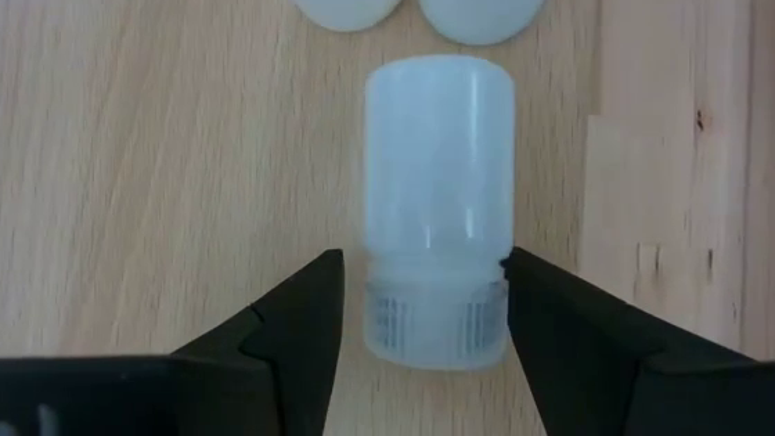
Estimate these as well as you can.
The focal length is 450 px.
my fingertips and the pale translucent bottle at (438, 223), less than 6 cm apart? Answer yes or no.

Yes.

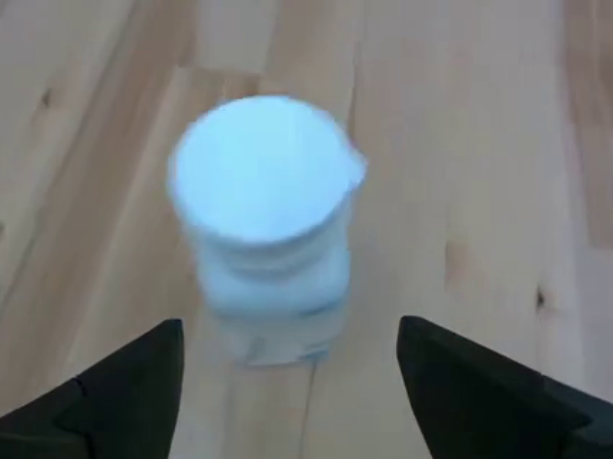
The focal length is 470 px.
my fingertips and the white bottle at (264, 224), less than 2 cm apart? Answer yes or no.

No.

